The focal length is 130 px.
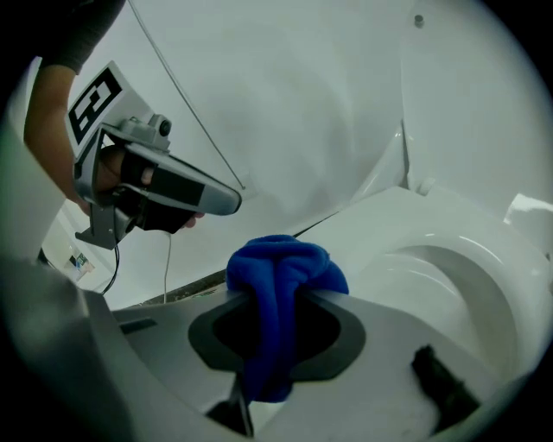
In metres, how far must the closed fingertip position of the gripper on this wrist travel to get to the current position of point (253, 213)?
0.45

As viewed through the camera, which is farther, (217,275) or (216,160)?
(217,275)

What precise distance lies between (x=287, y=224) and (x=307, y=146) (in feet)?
1.20

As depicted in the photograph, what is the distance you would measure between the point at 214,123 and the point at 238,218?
361 mm

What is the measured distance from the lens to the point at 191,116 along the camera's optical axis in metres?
0.31

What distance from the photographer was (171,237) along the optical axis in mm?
442

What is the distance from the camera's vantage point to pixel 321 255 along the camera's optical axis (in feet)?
0.33

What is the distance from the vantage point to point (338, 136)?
52.1cm

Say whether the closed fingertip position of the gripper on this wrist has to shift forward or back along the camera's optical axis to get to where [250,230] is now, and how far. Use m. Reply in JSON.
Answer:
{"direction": "forward", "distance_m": 0.461}

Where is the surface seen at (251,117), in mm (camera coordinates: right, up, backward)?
(-90, 353, -381)

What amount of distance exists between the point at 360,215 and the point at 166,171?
212 millimetres

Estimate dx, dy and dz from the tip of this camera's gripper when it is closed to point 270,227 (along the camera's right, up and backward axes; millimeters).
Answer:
(-25, 16, -495)

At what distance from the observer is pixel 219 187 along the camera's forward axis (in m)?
0.10

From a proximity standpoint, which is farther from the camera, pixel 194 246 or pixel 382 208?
pixel 194 246

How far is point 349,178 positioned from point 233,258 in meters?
0.75

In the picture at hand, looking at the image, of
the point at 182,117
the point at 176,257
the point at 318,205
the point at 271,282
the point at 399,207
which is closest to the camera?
the point at 271,282

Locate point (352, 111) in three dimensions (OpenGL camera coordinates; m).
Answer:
(0.355, 0.511, -0.461)

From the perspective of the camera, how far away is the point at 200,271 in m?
0.55

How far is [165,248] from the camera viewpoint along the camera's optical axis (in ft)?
1.46

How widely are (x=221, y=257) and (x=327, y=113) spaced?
2.648ft

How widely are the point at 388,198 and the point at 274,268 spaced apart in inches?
7.49

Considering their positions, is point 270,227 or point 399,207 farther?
point 270,227

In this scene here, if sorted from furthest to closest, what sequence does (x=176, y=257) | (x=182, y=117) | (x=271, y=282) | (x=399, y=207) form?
1. (x=176, y=257)
2. (x=182, y=117)
3. (x=399, y=207)
4. (x=271, y=282)

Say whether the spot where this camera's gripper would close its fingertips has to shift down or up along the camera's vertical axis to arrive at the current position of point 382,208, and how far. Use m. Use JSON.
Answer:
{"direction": "up", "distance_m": 0.068}

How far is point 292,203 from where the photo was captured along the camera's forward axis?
589 millimetres

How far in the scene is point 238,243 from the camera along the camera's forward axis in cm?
57.1

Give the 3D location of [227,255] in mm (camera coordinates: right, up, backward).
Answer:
(-234, -170, -577)
